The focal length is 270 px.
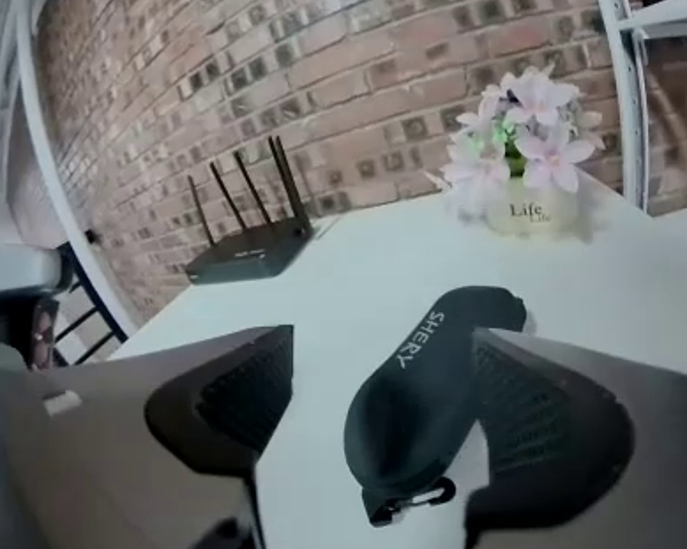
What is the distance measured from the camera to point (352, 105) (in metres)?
0.47

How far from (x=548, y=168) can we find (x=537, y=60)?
339 mm

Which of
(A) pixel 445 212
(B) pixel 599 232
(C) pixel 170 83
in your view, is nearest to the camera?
(B) pixel 599 232

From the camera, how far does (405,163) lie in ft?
1.66

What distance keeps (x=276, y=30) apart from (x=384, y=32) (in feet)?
0.81

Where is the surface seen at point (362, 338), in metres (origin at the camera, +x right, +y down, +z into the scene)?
(0.019, 0.066, 0.282)

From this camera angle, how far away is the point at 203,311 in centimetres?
45.7

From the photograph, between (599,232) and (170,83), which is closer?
(599,232)

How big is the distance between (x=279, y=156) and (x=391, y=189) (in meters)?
0.25

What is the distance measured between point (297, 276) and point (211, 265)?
0.623 feet

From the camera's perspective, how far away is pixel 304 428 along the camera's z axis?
0.727 ft

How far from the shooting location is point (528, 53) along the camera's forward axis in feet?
0.96

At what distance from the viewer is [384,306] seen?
30.9cm

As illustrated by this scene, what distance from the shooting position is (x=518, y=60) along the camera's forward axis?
1.011ft

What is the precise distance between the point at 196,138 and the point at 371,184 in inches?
20.94

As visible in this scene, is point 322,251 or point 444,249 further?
point 322,251

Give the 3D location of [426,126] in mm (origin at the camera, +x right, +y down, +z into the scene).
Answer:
(160, -285, 444)

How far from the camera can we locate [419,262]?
34.9cm

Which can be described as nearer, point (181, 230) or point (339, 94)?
point (339, 94)

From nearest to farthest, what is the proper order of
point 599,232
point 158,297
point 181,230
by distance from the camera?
1. point 599,232
2. point 181,230
3. point 158,297

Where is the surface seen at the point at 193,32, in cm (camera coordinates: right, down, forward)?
(-42.6, -59.2, 47.2)

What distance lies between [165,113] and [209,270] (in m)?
0.56

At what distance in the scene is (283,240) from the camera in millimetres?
479
